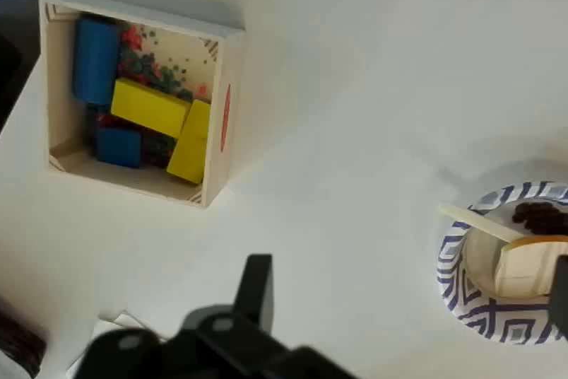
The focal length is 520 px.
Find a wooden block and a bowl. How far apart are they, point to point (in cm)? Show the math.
Wooden block: pixel (143, 105), depth ≈ 42.1 cm
Bowl: pixel (511, 320), depth ≈ 46.0 cm
Offset across the image ≈ 36.2 cm
Depth offset = 46.0 - 42.1 = 3.9 cm
Distance = √(offset across the image² + depth offset²) = √(36.2² + 3.9²) = 36.4 cm
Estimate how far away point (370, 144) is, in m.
0.434
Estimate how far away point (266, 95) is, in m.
0.428
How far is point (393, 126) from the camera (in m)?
0.426
